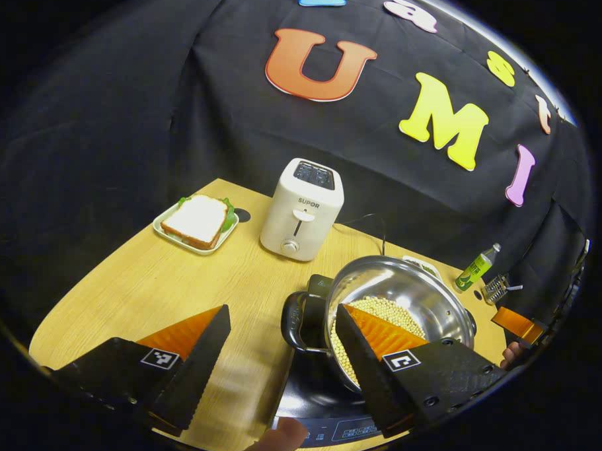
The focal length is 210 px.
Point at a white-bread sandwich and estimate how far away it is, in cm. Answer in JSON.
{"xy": [195, 222], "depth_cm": 34.3}
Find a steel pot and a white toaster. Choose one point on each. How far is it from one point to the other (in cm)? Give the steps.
Steel pot: at (378, 276), depth ≈ 28.0 cm
White toaster: at (307, 202), depth ≈ 33.0 cm
Difference across the image ≈ 16.1 cm
Depth difference = 33.0 - 28.0 = 5.0 cm
Total distance = √(difference across the image² + depth difference²) = √(16.1² + 5.0²) = 16.9 cm
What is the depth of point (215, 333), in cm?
11.0
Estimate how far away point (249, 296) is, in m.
0.294
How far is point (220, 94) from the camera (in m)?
0.492
